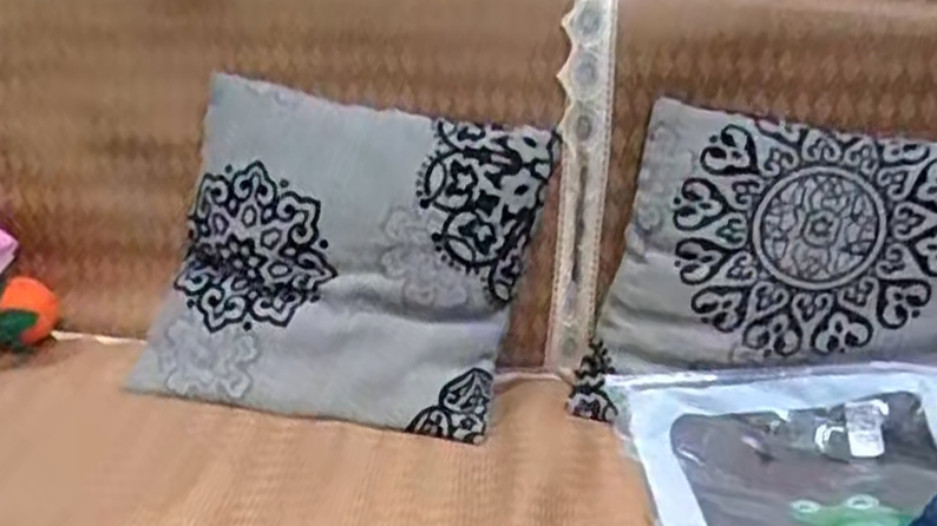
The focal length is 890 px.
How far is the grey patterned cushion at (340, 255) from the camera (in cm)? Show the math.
Edges: (188, 219), (520, 277)
Physical span: about 34.3 cm
Span in the image = sqrt((520 - 188)^2 + (277 - 219)^2) = 337 px
Distance from the camera = focal length * physical span / span in the image = 890 * 34.3 / 337 = 90.6 cm
